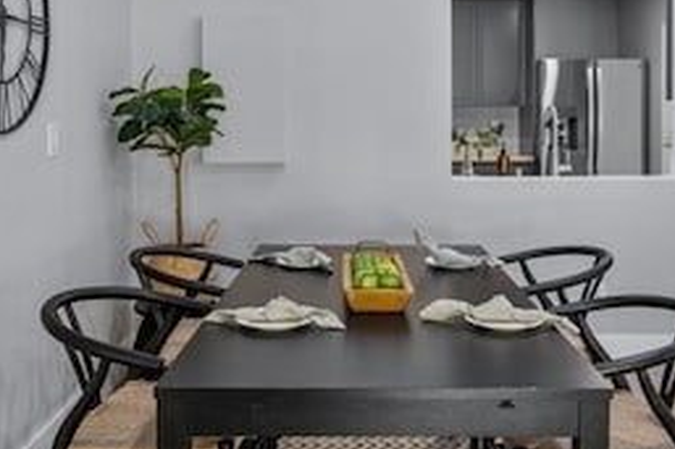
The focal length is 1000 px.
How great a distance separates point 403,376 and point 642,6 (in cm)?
577

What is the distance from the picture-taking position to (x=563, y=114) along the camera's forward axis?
6.45 metres

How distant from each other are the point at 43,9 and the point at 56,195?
26.8 inches

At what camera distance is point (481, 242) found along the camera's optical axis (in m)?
4.76

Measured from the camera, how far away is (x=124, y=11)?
15.0ft

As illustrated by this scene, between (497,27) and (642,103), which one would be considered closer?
(642,103)

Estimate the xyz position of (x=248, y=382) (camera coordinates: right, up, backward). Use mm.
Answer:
(-163, -288, -1876)

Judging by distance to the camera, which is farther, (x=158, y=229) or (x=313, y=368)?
(x=158, y=229)

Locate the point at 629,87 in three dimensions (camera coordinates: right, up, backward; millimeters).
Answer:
(1784, 837, -5986)

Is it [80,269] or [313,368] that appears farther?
[80,269]

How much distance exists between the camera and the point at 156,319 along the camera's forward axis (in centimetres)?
349

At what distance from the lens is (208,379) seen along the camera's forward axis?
6.22 feet

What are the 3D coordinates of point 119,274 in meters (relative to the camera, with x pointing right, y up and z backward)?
(-0.98, -0.22, -4.54)

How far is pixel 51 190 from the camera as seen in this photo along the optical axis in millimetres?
3564

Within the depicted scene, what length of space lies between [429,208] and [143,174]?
1373 millimetres

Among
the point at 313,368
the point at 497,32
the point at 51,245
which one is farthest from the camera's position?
the point at 497,32

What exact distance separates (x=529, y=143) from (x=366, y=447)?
13.3 feet

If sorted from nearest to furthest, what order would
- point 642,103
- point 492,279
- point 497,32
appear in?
point 492,279
point 642,103
point 497,32

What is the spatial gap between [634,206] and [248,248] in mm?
1860

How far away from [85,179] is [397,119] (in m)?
1.51

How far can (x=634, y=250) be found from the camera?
4753 millimetres

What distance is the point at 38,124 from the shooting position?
339 centimetres

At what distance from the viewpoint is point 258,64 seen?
465 centimetres
